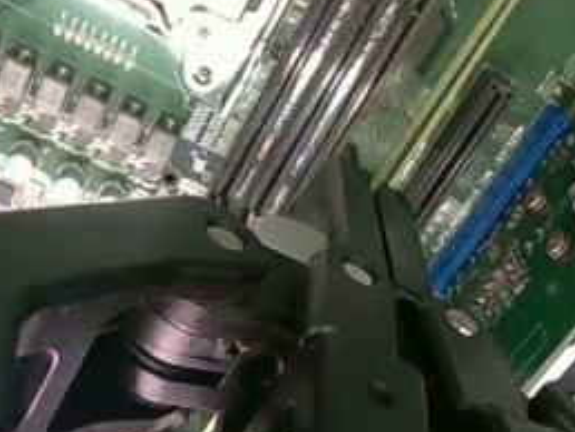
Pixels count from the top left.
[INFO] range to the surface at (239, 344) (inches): 5
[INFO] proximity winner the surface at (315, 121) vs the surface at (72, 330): surface at (72, 330)
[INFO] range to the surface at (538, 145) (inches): 9
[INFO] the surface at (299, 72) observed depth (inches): 9
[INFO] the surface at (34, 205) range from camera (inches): 10
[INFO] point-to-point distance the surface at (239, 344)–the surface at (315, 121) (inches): 5
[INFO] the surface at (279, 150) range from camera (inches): 9
